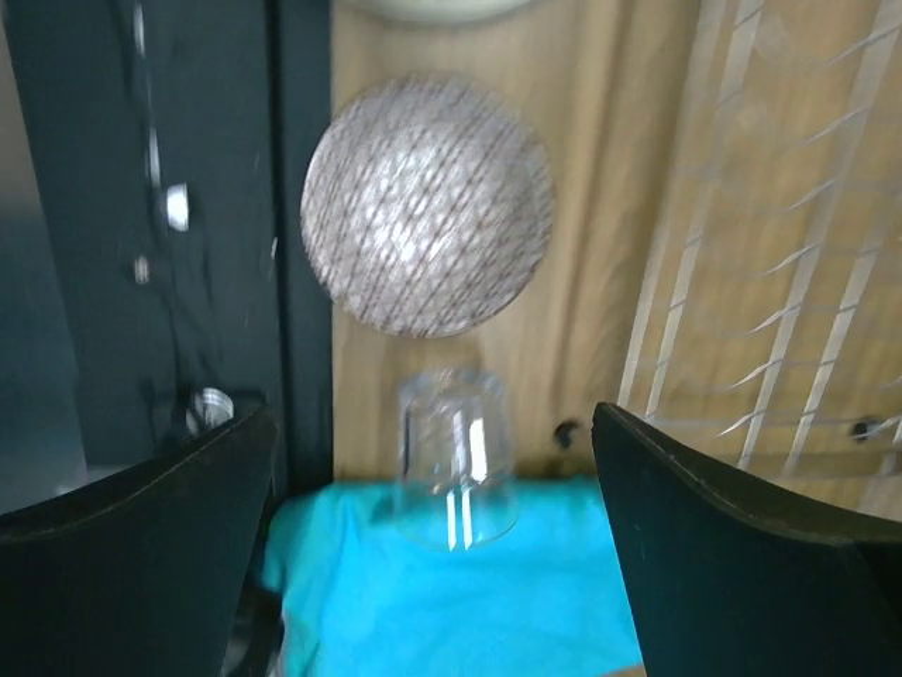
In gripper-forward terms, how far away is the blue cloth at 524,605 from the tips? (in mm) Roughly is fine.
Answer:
About 39 mm.
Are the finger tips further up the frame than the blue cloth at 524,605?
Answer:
Yes.
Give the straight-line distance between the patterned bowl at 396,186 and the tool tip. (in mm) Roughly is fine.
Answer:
About 143 mm.
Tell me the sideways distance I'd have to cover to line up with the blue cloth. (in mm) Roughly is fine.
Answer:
Right 61 mm.
